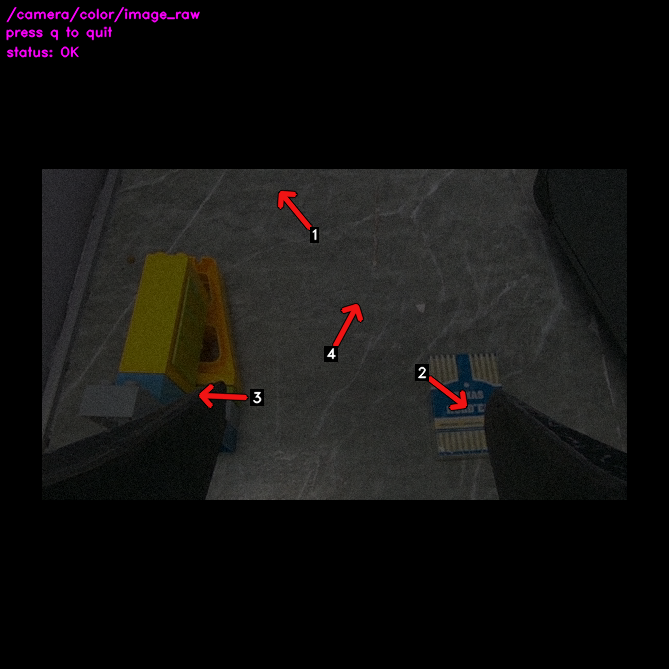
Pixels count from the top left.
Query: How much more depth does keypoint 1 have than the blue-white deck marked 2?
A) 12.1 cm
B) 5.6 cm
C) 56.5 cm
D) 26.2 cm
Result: A
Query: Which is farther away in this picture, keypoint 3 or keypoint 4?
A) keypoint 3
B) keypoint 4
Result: B
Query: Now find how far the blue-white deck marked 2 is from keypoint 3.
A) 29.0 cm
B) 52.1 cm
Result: A
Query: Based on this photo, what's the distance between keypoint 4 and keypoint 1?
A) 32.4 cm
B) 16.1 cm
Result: B
